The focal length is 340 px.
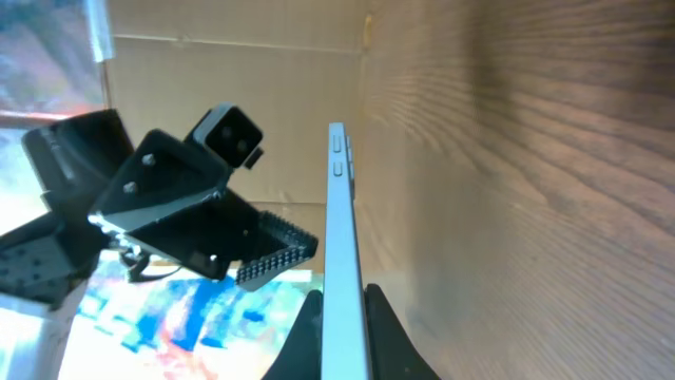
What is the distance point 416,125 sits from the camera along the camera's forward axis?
0.441 m

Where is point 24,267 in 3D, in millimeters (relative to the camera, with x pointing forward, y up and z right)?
(268, -63, -245)

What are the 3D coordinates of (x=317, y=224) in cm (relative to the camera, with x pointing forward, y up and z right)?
(92.5, -9.7, -4.4)

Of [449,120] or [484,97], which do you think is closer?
[484,97]

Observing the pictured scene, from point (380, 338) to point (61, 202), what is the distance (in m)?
0.312

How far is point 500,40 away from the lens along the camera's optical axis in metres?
0.257

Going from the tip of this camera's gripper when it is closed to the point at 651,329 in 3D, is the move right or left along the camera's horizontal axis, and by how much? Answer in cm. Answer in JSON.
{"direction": "right", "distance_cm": 13.1}

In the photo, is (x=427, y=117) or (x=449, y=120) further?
(x=427, y=117)

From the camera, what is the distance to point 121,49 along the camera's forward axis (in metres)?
0.757

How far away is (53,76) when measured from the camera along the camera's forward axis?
0.765 metres

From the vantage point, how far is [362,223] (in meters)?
0.775

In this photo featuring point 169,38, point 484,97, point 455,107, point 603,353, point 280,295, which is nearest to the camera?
point 603,353

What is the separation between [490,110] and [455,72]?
83mm

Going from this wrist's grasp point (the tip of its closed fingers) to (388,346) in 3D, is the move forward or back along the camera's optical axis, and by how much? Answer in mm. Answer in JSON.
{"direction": "back", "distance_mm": 31}

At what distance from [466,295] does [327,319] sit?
0.849ft

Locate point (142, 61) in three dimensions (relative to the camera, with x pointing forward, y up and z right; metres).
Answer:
(0.769, 0.286, -0.433)

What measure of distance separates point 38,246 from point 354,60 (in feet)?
2.290

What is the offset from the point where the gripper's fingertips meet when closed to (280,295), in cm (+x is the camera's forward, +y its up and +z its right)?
(89.9, -27.6, -15.7)

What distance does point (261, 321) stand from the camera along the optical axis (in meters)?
1.016

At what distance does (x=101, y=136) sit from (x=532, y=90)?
319 millimetres

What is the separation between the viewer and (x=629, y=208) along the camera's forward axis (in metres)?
0.151

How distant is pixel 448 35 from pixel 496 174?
6.82 inches

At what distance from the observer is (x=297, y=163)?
0.868 meters

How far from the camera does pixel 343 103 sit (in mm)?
832

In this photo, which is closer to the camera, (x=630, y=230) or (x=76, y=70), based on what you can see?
(x=630, y=230)

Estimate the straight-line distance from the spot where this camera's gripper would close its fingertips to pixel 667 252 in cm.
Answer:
13.9

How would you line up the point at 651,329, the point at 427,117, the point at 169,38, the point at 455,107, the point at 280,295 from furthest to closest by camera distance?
the point at 280,295 > the point at 169,38 > the point at 427,117 > the point at 455,107 > the point at 651,329
